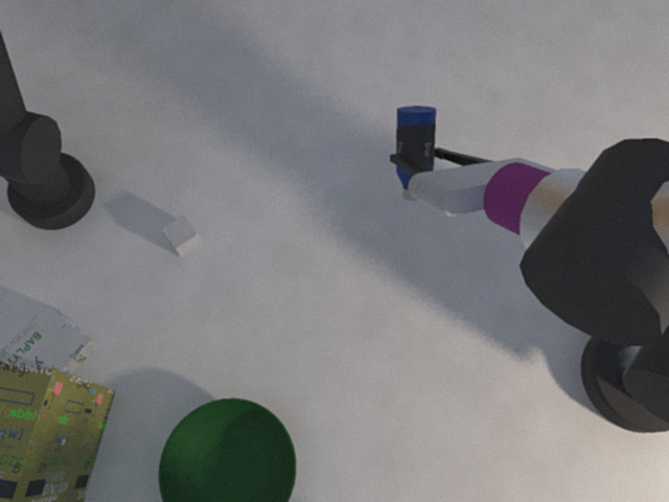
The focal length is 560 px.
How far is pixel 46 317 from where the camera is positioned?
2.277 ft

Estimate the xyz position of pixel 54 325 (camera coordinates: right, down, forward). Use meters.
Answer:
(-0.344, 0.092, 0.691)

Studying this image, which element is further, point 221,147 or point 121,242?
point 221,147

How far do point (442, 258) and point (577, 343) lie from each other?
0.688 ft

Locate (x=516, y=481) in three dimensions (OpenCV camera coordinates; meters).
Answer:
(0.223, 0.282, 0.689)

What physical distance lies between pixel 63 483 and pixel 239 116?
52.9 centimetres

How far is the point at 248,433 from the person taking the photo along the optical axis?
684mm

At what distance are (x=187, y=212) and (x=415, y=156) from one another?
12.82 inches

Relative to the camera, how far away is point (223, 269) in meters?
0.76

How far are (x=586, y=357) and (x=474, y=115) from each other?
0.39m

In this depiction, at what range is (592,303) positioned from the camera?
0.41 metres

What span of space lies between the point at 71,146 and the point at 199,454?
46.6 cm

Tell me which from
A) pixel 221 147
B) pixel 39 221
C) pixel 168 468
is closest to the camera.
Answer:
pixel 168 468

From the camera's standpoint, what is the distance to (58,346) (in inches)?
26.89

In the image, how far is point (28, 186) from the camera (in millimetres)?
683

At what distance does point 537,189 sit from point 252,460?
454mm

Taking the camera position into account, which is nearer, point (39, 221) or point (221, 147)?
point (39, 221)

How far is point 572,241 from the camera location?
1.274 feet

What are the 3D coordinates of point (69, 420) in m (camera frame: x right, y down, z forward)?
(-0.271, 0.174, 0.575)

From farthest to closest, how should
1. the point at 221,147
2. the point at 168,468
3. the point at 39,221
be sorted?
the point at 221,147
the point at 39,221
the point at 168,468

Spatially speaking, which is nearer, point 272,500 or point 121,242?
point 272,500

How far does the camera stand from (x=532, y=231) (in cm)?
46.6

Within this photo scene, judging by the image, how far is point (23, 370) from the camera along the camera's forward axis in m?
0.52
